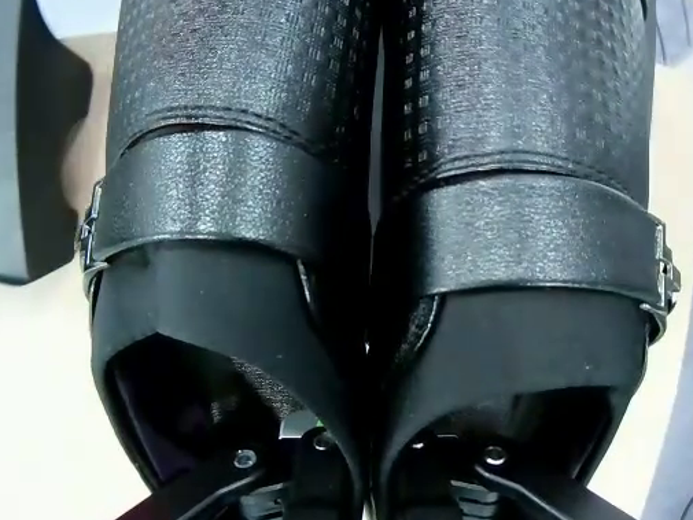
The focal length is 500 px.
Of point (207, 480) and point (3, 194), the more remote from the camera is point (3, 194).
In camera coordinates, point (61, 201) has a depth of 348mm.
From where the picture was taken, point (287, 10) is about 95mm away.
